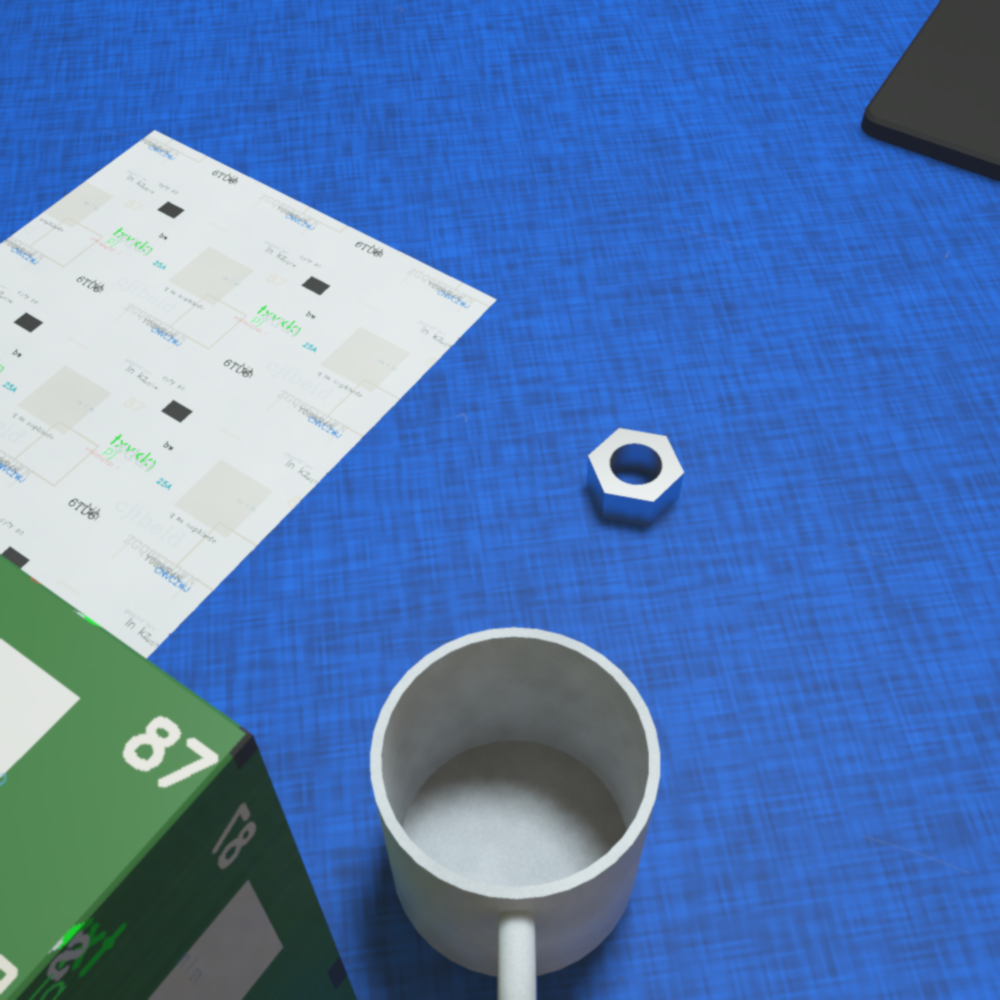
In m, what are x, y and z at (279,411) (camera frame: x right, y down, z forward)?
(-0.091, -0.037, 0.507)

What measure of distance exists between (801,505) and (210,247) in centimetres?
29.1

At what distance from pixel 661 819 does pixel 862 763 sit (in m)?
0.072

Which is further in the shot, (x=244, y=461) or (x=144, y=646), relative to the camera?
(x=244, y=461)

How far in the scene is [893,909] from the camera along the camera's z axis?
38.6 centimetres

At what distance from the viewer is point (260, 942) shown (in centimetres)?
26.3

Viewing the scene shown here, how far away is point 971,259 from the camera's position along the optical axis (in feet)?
1.830

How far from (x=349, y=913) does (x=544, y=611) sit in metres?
0.127

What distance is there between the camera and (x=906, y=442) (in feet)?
1.626

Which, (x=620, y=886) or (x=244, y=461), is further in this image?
(x=244, y=461)

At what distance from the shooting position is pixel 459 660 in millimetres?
362

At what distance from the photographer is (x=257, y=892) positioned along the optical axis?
24.7cm

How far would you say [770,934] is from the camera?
1.251 ft

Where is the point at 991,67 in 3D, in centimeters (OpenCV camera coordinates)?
(25.0, -22.0, 62.3)

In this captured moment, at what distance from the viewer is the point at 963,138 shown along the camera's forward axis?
0.590 m

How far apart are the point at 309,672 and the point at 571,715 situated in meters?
0.102

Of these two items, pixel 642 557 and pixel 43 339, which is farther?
pixel 43 339
